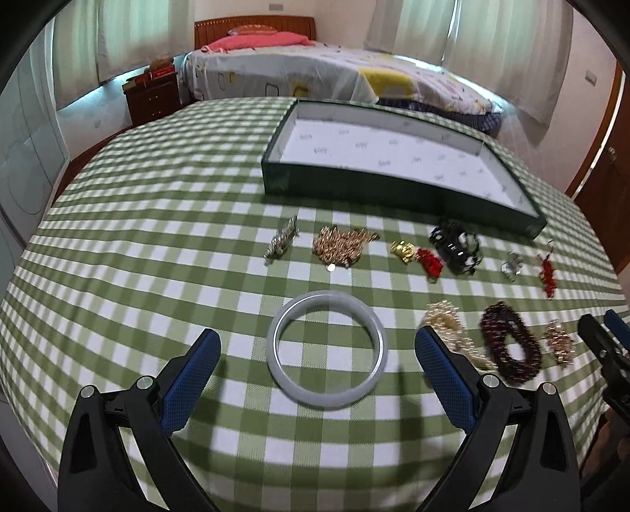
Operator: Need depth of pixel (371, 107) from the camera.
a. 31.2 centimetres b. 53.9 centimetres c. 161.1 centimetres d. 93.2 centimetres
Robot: a.
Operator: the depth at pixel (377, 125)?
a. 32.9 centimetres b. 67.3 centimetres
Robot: a.
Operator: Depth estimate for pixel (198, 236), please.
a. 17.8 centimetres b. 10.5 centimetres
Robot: a.
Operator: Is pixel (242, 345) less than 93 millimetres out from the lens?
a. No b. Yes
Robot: a.
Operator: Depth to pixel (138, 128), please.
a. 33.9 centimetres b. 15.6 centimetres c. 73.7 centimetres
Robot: a.
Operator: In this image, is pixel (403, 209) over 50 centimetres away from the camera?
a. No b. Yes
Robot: a.
